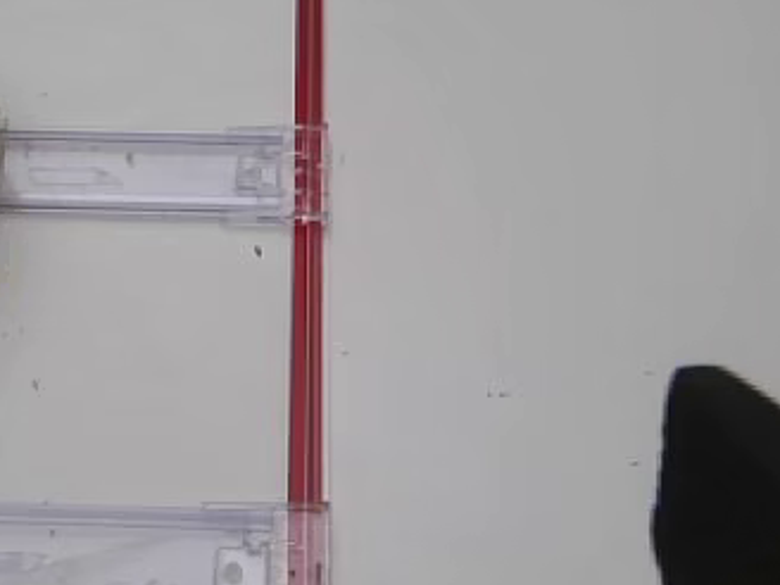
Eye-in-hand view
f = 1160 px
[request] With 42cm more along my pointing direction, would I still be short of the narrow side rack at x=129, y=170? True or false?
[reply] False.
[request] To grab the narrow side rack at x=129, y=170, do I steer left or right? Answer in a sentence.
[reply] Relative to the end effector, the narrow side rack at x=129, y=170 falls on the left.
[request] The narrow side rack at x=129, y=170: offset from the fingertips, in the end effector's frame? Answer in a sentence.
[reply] In the gripper frame, the offset from the fingertips to the narrow side rack at x=129, y=170 is 4.5cm left, 8.9cm down and 27.7cm forward.
